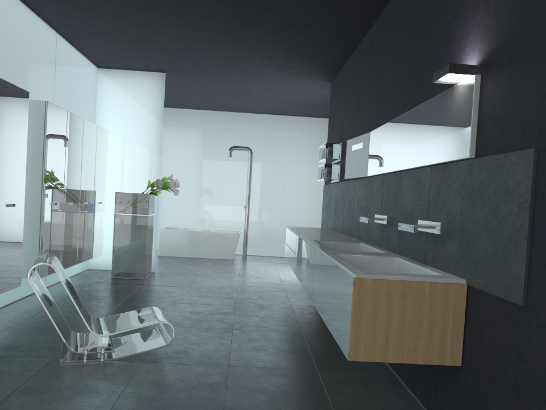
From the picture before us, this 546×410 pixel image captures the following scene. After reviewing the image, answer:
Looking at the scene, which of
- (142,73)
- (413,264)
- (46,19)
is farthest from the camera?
(142,73)

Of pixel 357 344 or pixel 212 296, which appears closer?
pixel 357 344

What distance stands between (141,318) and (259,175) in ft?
29.1

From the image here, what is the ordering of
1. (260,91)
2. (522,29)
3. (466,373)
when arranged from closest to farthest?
1. (522,29)
2. (466,373)
3. (260,91)

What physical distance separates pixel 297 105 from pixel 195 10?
235 inches

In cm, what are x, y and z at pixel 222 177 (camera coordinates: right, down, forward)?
(-134, -74, 1337)

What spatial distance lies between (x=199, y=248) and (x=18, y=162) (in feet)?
22.7

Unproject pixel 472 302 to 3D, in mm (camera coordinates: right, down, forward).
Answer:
(1249, 609, 3157)

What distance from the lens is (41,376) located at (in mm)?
3979

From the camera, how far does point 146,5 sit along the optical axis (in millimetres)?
6196

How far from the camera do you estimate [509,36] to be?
115 inches

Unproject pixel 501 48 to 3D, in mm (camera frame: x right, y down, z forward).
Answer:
(1348, -922, 3016)

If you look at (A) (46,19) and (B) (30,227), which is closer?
(B) (30,227)

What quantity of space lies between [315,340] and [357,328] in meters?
2.44

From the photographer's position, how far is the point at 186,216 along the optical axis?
1333 cm

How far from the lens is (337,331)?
3585mm

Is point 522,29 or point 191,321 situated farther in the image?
point 191,321

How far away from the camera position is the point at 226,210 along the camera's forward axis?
13.4m

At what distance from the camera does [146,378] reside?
4076 mm

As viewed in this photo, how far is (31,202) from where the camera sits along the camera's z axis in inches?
245

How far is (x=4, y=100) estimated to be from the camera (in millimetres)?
5140

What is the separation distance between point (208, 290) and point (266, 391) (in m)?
4.26

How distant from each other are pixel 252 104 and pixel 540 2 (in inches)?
387
